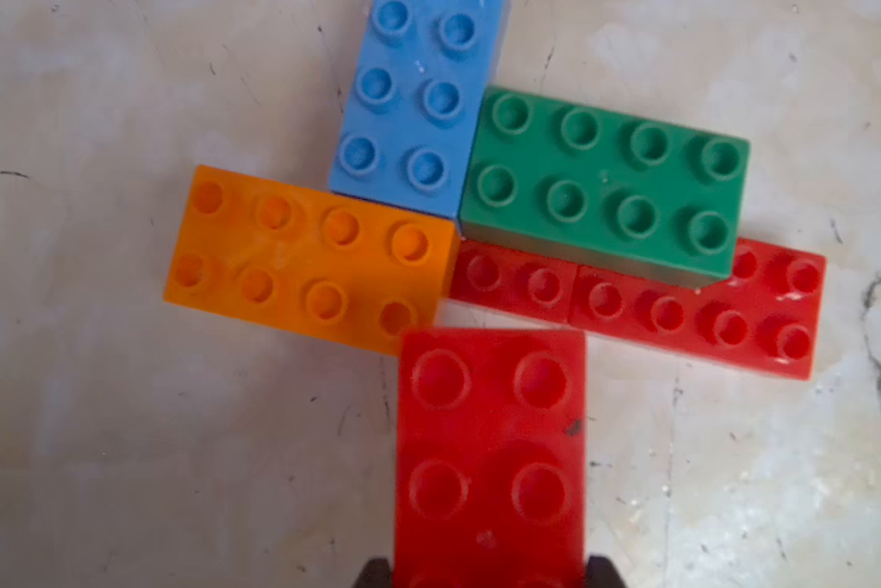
Operator: I need the length of the orange brick at column 302, row 261. Answer in centimetres.
Robot: 6.3
Operator: Could you estimate how far the green brick at column 612, row 190 is from the camera, in centimetres?
Robot: 12.1
